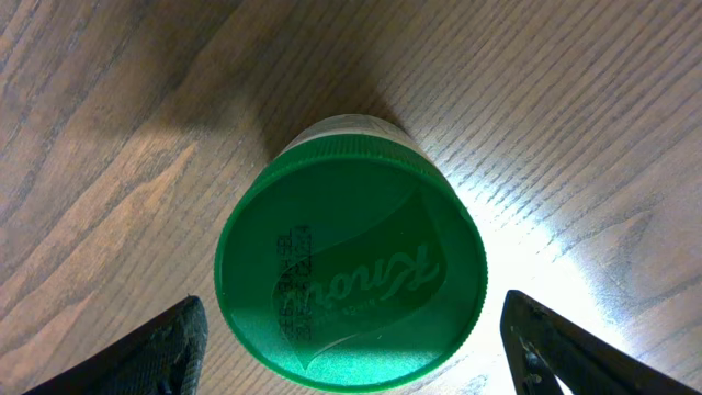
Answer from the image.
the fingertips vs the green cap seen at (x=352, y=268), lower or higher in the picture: Lower.
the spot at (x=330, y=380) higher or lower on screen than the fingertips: Lower.
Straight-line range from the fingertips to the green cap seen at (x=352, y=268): 20 millimeters.
